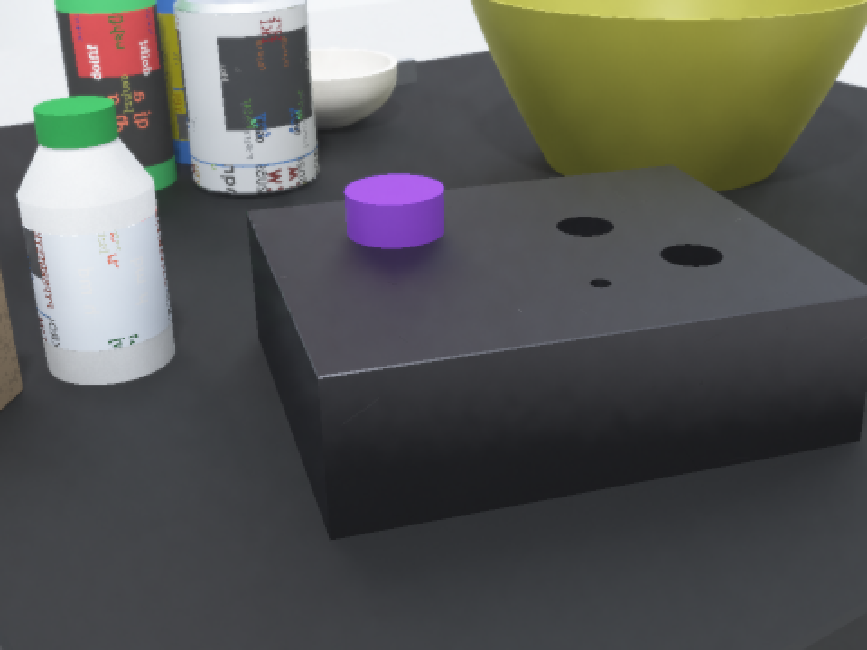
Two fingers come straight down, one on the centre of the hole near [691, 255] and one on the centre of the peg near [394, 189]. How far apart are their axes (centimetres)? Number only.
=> 11.5
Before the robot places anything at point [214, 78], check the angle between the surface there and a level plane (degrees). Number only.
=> 90
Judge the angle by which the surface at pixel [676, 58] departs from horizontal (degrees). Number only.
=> 69
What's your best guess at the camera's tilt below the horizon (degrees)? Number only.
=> 24
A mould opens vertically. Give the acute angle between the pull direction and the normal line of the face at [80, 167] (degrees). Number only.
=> 59
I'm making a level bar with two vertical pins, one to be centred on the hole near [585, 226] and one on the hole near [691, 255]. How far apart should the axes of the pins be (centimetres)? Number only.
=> 4.9
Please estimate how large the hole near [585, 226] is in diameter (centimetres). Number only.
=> 2.3
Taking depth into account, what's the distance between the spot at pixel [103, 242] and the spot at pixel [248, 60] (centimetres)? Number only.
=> 22.9
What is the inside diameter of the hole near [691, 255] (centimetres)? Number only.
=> 2.3
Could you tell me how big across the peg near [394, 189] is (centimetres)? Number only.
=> 3.8
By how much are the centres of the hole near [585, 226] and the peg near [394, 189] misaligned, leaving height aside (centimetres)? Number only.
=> 7.4
